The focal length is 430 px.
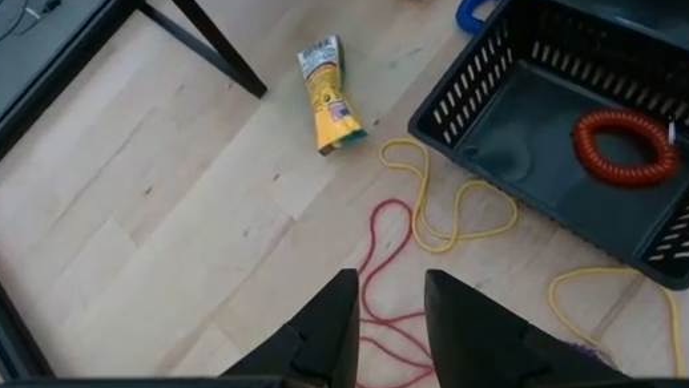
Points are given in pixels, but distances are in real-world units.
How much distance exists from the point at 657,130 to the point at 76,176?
1.491 feet

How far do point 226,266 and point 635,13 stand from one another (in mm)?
328

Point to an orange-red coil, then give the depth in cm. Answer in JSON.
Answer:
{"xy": [624, 145], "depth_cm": 25.4}

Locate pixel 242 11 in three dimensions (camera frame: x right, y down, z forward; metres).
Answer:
(-0.093, -0.167, 0.400)

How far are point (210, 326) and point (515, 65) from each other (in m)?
0.279

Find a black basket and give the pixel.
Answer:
[546,193]

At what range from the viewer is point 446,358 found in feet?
0.287

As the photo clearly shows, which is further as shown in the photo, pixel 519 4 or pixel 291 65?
pixel 291 65

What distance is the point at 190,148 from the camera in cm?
36.7

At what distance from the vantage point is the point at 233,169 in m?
0.345

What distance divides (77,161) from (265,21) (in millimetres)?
219

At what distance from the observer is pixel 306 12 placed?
374mm

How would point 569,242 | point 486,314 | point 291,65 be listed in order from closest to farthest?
point 486,314, point 569,242, point 291,65

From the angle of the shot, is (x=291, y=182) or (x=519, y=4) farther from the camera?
(x=291, y=182)

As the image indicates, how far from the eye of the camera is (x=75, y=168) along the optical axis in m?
0.404

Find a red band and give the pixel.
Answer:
(370, 253)

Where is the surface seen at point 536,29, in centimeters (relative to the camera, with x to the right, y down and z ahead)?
(11.8, -10.1, 26.6)

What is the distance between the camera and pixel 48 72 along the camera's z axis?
1.424 feet

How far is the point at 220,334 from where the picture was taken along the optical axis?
0.303 metres

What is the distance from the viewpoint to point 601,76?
258 millimetres

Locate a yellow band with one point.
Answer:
[423,242]
